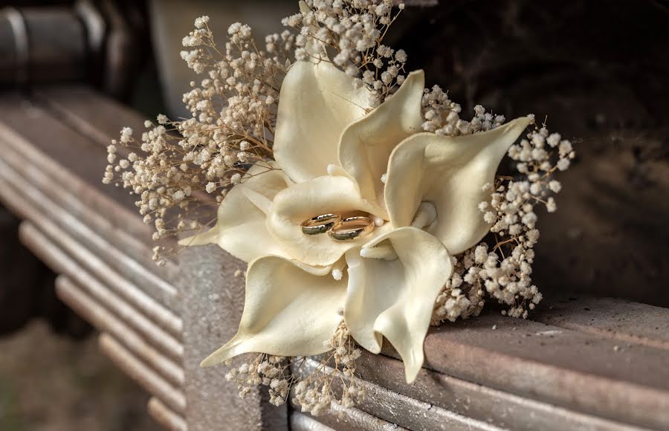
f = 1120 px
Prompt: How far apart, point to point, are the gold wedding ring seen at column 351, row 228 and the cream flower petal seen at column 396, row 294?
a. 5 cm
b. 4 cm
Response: b. 4 cm

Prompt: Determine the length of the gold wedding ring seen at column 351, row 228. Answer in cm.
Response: 2 cm

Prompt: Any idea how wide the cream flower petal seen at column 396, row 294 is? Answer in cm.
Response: 4 cm

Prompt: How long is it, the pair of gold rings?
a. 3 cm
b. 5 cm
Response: a. 3 cm

